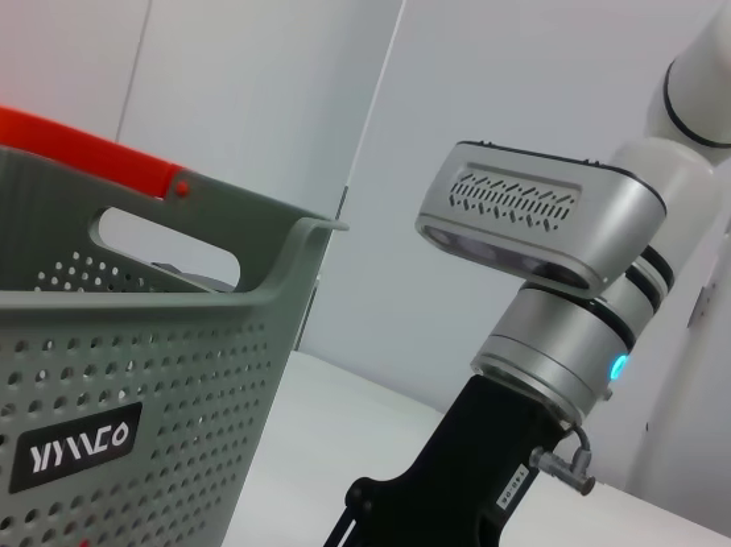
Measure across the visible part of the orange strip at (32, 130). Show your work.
True size ≈ 2.2 cm
Endpoints: (27, 151), (36, 117)
Size in pixels = √((36 − 27)² + (151 − 117)²) = 35 px
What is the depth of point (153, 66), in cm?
62.0
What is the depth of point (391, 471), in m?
0.66
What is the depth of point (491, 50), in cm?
88.3
